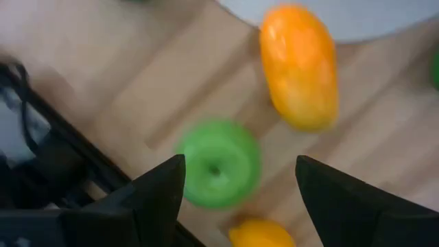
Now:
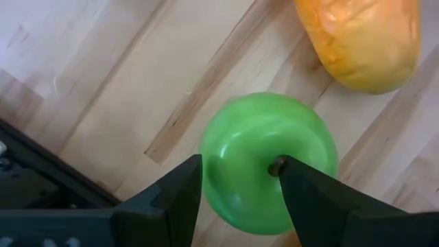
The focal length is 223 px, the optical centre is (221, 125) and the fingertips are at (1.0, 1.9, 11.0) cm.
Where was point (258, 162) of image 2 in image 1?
[209, 166]
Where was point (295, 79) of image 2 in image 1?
[258, 109]
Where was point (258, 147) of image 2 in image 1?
[209, 157]
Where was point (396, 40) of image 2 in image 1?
[314, 107]
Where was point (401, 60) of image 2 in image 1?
[317, 119]
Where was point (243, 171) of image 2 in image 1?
[198, 171]
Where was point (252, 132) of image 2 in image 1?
[204, 148]
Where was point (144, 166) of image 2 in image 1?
[141, 149]
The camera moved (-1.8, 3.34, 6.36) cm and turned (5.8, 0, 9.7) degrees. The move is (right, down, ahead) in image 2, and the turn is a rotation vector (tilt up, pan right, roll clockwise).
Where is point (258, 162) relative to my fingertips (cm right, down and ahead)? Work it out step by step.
Match in image 1: (209, 166)
Lens distortion: small
Corrected for the turn = (209, 166) rotated by (-5.8, 0, -9.7) degrees = (218, 191)
Disparity in x = 218 - 258 = -40 px
Pixels from centre = 218 - 221 = -3 px
Depth = (focal length * move right - pixels from centre * move ahead) / disparity = (223 * (-1.8) - (-3) * 6.36) / (-40) = (-401.4 - (-19.08)) / (-40) = -382.32 / (-40) = 9.6 cm
Right of the camera = (x - centre x) * depth / focal length = (258 - 221) * 9.6 / 223 = 1.6 cm
Down from the camera = (y - centre y) * depth / focal length = (162 - 125) * 9.6 / 223 = 1.6 cm
Offset = (right, down, depth) - fingertips = (1.6, 1.6, 9.6) - (1.0, 1.9, 11.0) = (0.6, -0.3, -1.4) cm
Between the fingers? yes
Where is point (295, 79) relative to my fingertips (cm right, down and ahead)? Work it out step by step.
Match in image 1: (258, 109)
Lens distortion: small
Corrected for the turn = (258, 109) rotated by (-5.8, 0, -9.7) degrees = (257, 126)
Disparity in y = 126 - 79 = 47 px
Pixels from centre = 126 - 125 = 1 px
Depth = (focal length * move down - pixels from centre * move ahead) / disparity = (223 * 3.34 - 1 * 6.36) / 47 = (744.82 - 6.36) / 47 = 738.46 / 47 = 15.7 cm
Right of the camera = (x - centre x) * depth / focal length = (295 - 221) * 15.7 / 223 = 5.2 cm
Down from the camera = (y - centre y) * depth / focal length = (79 - 125) * 15.7 / 223 = -3.2 cm
Offset = (right, down, depth) - fingertips = (5.2, -3.2, 15.7) - (1.0, 1.9, 11.0) = (4.2, -5.1, 4.7) cm
Between the fingers? no
